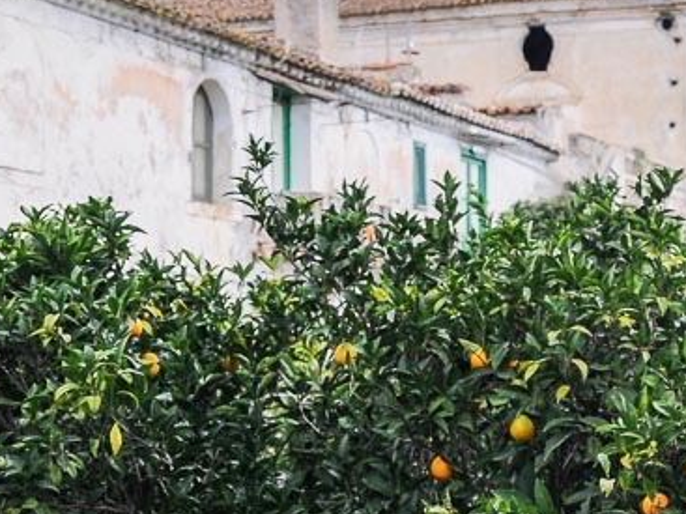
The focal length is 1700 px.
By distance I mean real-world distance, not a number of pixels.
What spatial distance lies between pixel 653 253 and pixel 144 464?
5.51 feet

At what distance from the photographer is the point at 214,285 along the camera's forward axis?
5634mm

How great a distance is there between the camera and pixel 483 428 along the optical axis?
5059 millimetres

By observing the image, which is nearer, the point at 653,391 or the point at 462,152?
the point at 653,391

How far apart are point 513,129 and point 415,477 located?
65.1 ft

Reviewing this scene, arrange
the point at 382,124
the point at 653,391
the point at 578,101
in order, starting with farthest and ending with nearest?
the point at 578,101 > the point at 382,124 > the point at 653,391

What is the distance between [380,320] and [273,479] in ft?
1.96

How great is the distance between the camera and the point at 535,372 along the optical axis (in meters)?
4.82

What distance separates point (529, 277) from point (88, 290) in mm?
1353

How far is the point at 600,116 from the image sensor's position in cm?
3209

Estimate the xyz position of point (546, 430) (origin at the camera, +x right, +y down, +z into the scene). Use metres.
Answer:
(0.58, 0.49, 4.81)

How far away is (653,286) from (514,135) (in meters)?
19.7

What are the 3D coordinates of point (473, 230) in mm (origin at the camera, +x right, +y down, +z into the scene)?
(428, -86, 5560)

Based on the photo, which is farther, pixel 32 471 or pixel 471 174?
pixel 471 174

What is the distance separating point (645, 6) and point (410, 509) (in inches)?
1080

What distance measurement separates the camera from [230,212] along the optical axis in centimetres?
1859

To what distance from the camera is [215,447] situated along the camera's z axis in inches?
206

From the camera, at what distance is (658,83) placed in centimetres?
3134

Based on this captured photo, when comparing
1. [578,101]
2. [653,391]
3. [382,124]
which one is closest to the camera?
[653,391]

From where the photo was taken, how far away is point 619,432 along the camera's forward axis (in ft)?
14.8

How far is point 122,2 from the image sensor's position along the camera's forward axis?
16180 millimetres

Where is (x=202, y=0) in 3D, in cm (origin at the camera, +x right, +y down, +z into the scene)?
(-267, -491, 3328)

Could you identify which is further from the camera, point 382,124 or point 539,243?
point 382,124
